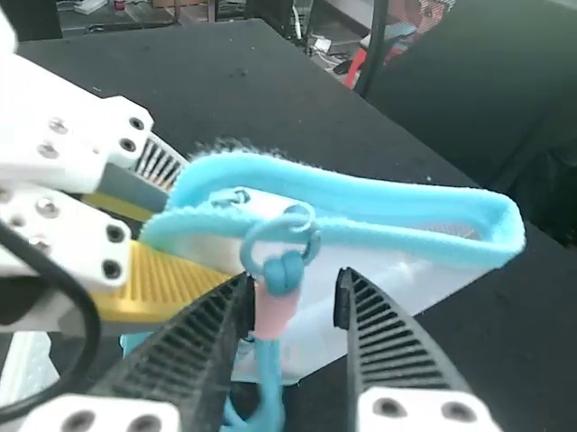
Checking the pink bead located at <272, 311> against pixel <142, 84>, the farther from the camera turns out to be pixel <142, 84>.
Checking pixel <268, 176> against pixel <80, 71>, the farther from the camera turns out to be pixel <80, 71>.
Checking pixel <45, 174> against pixel <116, 134>, the farther from the camera turns out to be pixel <116, 134>.
Relative to the camera, pixel <114, 247> sits at a depth of 4.5 in.
The 3D distance between pixel <116, 134> and the pink bead located at <272, 311> comes to 3.0 in.
Seen from the camera, pixel <330, 195> lies at a depth of 5.2 in.
As the crow flies, pixel <330, 195> to pixel <80, 71> is 18.9 in.
